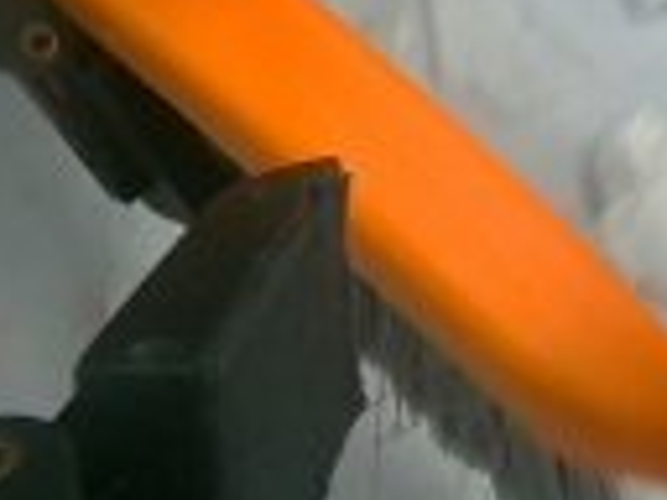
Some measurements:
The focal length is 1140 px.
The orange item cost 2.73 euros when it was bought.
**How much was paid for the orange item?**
2.73 euros

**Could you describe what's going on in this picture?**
A close-up, slightly blurry view shows dark gripper parts beside a brush with a smooth orange body and grey bristles. The brush runs diagonally across the picture, over a pale, whitish background.

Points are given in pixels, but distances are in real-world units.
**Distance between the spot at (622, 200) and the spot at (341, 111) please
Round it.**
Straight line: 14 cm.

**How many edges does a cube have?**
Twelve edges

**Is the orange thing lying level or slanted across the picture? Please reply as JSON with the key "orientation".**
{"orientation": "slanted"}

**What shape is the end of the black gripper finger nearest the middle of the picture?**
It is a chunky, angular block that narrows to a pointed corner at the top.

